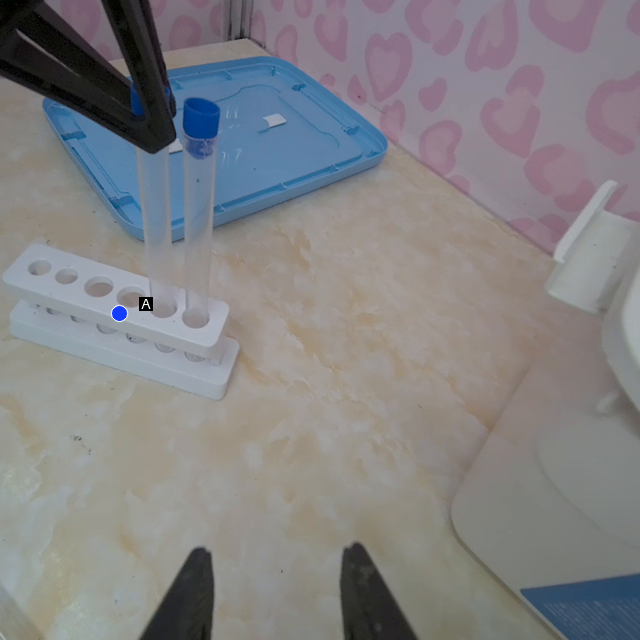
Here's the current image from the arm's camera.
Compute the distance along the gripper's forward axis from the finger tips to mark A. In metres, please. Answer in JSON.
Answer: {"answer_m": 0.167}
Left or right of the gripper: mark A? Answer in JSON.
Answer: {"answer": "left"}
